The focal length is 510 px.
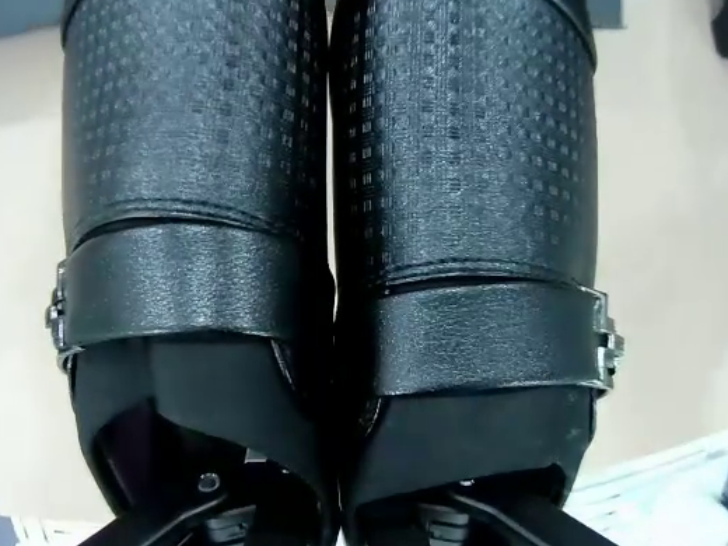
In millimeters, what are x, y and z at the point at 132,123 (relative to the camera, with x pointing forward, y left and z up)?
(92, 46, 30)

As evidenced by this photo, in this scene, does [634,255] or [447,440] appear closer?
[447,440]

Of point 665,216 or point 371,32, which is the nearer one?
point 371,32

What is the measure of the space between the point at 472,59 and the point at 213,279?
0.072 metres

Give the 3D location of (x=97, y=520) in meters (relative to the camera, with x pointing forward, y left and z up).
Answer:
(0.349, 0.220, -0.209)

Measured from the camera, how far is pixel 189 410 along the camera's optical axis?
90mm

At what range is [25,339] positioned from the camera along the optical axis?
0.320m

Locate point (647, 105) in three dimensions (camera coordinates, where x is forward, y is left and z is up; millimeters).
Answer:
(439, -287, 166)

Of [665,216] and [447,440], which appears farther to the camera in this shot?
[665,216]

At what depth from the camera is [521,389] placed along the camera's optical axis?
0.101 metres

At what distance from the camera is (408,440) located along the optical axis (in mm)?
101

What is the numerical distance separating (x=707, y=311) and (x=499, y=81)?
21.37 inches

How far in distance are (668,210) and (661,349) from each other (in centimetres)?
14.5

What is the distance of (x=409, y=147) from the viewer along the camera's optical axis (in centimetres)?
10.7

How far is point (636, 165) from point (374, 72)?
0.426 m

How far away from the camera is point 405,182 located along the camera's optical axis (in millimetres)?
108

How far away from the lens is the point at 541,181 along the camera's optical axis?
0.106m

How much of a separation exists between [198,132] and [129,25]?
30 millimetres

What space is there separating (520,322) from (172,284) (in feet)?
0.226

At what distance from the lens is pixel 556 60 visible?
10.8 cm

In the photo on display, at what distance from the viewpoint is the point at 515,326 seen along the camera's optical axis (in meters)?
0.101
